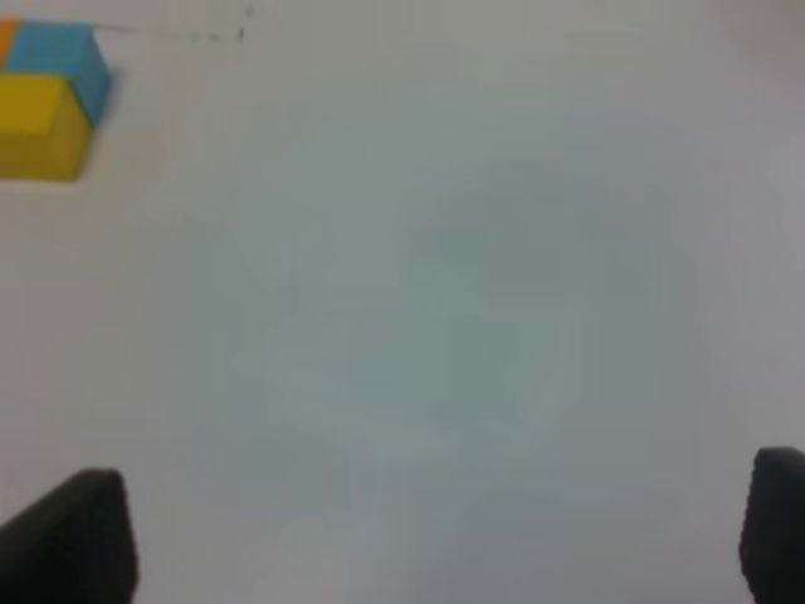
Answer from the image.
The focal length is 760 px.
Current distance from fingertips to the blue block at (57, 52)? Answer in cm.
39.8
